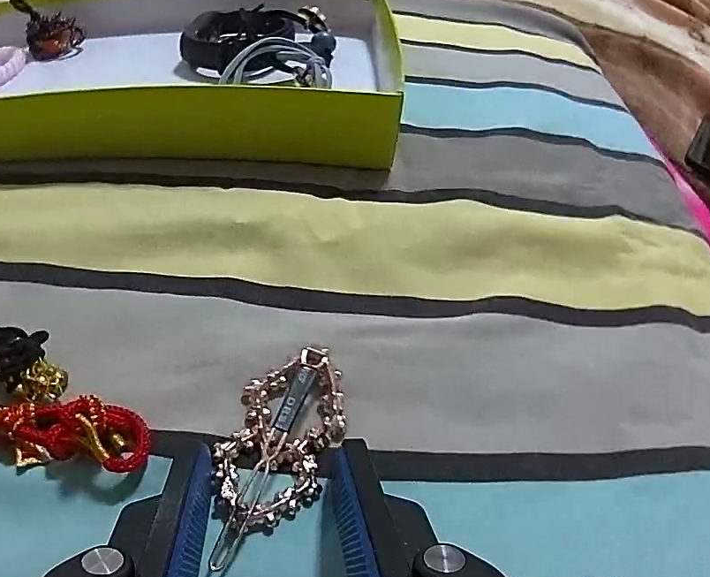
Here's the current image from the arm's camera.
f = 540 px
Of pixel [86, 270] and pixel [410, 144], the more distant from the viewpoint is pixel [410, 144].
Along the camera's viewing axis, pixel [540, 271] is 6.8 in out.
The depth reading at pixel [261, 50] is 9.1 in.
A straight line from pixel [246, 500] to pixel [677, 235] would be 7.5 in long.
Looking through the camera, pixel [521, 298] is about 6.5 in away.
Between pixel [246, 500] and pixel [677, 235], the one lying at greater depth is pixel [677, 235].
